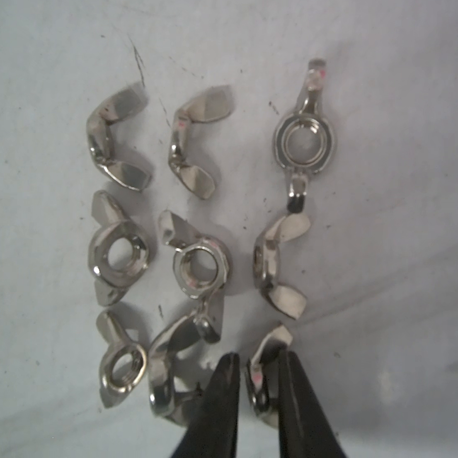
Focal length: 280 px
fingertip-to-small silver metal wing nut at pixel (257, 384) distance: 0.5 cm
